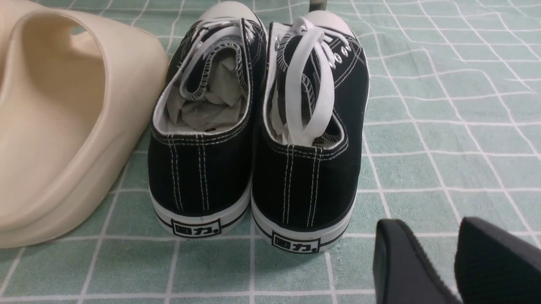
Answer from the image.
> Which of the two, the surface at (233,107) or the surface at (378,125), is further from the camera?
the surface at (378,125)
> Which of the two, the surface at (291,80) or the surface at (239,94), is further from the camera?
the surface at (239,94)
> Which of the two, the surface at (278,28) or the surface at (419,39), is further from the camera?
the surface at (419,39)
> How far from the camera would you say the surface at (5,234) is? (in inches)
8.7 inches
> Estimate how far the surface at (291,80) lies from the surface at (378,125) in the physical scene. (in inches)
6.1 inches
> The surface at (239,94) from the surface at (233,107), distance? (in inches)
0.4 inches
